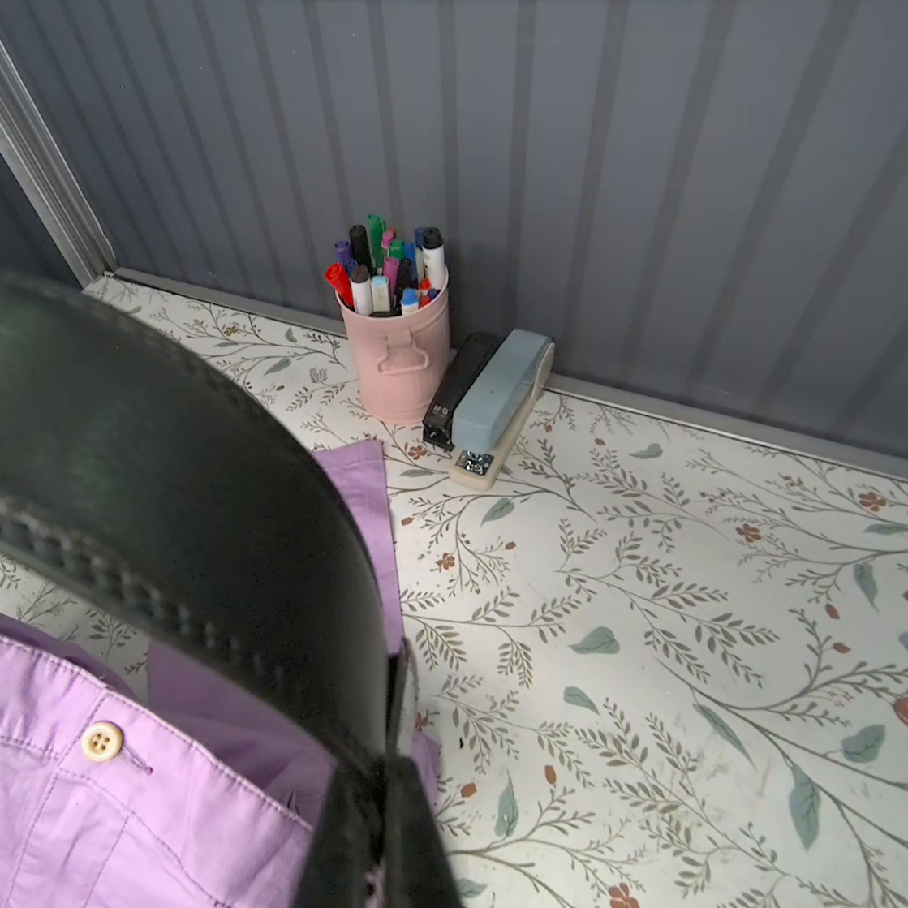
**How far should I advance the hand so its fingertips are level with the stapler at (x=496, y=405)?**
13.5 in

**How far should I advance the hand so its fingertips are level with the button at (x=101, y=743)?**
3.5 in

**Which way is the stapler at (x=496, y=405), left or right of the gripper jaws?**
Right

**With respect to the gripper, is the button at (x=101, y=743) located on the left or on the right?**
Left

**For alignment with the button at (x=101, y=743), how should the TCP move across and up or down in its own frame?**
Left 4.5 in and down 3.9 in

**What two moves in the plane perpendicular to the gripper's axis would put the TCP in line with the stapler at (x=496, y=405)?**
Right 3.4 in and down 2.2 in

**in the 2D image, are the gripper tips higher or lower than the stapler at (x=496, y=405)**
Lower

